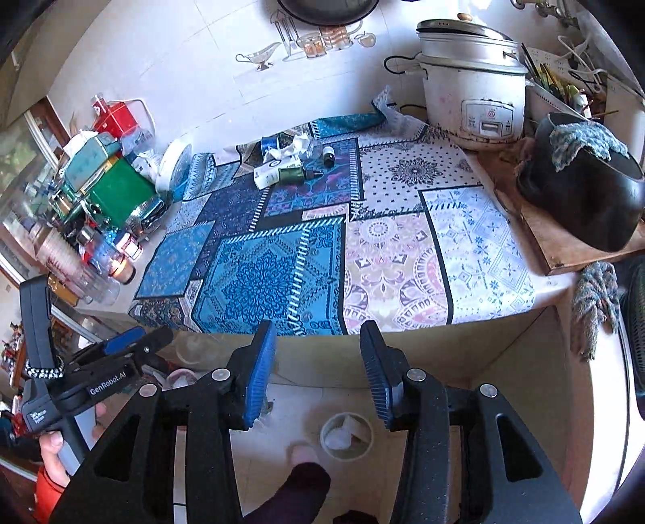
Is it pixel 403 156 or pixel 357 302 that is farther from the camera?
pixel 403 156

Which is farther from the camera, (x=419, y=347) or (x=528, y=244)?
(x=419, y=347)

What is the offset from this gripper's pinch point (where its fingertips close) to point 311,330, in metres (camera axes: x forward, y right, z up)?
(0.192, -0.007, -0.047)

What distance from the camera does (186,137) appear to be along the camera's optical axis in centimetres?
64.6

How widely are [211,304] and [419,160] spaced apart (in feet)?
1.538

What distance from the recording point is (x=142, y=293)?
0.460 meters

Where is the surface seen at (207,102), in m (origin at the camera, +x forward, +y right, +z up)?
(0.560, -0.317, 0.477)

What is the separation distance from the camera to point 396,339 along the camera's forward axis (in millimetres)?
397

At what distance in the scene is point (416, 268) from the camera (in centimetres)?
30.0

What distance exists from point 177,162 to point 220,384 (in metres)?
0.725

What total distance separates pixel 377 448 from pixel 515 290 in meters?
0.796

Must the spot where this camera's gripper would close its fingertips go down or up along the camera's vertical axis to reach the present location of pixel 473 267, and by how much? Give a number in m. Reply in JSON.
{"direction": "up", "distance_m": 0.036}

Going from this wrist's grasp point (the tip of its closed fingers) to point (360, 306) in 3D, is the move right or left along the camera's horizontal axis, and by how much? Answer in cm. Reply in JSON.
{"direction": "right", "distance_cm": 5.2}

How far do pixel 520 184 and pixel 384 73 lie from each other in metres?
0.431

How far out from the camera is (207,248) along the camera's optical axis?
0.469 metres

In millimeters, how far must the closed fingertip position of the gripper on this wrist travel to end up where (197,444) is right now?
88

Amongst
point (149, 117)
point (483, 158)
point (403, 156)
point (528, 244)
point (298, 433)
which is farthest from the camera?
point (298, 433)

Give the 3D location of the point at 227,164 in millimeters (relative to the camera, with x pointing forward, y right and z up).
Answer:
(697, -279, 320)

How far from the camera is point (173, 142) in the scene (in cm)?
56.8

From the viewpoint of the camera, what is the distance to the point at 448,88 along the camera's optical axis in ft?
1.069

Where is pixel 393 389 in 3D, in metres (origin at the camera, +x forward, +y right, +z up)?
(0.074, 0.026, -0.041)

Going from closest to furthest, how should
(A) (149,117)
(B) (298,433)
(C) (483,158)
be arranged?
1. (C) (483,158)
2. (A) (149,117)
3. (B) (298,433)

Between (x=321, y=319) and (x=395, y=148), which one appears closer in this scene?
(x=321, y=319)

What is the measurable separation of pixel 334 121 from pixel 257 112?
0.219 m

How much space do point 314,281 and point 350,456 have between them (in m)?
0.671

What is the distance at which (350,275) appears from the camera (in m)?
0.326

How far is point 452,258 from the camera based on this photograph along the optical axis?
11.42 inches
